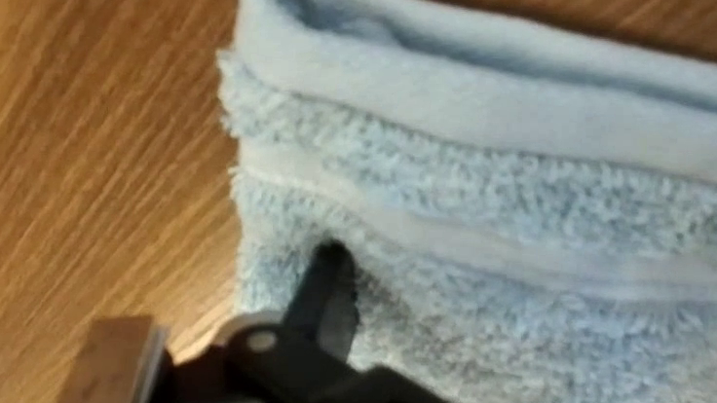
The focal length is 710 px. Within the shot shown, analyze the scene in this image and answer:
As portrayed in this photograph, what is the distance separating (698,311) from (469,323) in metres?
0.043

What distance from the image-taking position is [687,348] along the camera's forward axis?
132mm

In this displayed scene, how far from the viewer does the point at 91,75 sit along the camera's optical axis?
0.526ft

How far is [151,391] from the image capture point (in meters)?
0.105

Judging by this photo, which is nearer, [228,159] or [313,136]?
[313,136]

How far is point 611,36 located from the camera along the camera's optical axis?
0.115m

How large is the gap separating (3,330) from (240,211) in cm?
11.7

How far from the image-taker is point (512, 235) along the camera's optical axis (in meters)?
0.131

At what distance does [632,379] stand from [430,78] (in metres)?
0.071

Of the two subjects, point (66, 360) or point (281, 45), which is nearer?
point (281, 45)

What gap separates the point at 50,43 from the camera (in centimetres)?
15.9

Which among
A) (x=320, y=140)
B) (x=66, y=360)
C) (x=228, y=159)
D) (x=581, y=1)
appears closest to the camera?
(x=581, y=1)

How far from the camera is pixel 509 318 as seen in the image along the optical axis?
13.6cm

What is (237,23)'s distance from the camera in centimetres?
13.5

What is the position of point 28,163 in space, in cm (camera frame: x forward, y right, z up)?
(18.4, -8.0, 1.0)

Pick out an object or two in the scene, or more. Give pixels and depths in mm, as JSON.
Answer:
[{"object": "wood-grain table", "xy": [49, 69], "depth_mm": 163}, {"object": "towel", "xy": [507, 352], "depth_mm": 140}]

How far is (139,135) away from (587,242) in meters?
0.101

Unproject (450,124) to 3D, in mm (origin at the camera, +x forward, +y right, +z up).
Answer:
(127, 17, 14)
